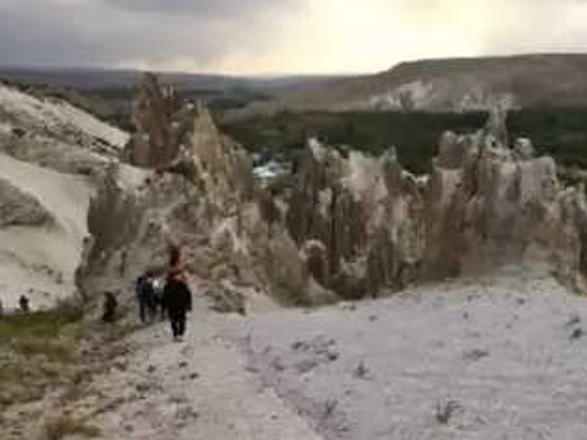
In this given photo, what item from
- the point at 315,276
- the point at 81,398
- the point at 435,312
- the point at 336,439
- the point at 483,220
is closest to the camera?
the point at 336,439

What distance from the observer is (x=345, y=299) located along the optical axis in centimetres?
3176

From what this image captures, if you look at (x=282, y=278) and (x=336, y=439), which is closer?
(x=336, y=439)

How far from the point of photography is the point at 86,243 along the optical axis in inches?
1307

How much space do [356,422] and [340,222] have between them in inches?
856

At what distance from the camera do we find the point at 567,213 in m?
27.6

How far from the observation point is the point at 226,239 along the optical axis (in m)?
28.3

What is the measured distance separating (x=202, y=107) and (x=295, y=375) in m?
19.8

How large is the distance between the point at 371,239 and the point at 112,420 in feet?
63.2

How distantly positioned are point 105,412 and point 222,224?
13.4m

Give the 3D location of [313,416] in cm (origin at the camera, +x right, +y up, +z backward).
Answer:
(30, -274, -1479)

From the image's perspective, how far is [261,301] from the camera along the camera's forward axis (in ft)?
90.0

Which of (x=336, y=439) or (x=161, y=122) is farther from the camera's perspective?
(x=161, y=122)

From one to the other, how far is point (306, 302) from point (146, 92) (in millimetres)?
12044

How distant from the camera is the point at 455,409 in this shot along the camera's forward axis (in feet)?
46.7

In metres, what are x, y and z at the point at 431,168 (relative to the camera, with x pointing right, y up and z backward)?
(4.09, 1.51, -30.51)

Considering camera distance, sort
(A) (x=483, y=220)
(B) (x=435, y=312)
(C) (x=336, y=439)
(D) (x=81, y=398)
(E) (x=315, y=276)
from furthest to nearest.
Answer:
(E) (x=315, y=276) → (A) (x=483, y=220) → (B) (x=435, y=312) → (D) (x=81, y=398) → (C) (x=336, y=439)

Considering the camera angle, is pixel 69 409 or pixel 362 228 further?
pixel 362 228

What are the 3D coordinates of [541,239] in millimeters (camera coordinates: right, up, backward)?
(6299, -513, -26031)

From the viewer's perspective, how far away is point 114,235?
29553 mm

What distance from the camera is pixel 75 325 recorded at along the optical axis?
24.8 meters

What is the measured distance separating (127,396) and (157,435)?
2.38 m

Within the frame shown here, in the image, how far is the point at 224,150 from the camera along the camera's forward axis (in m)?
35.7
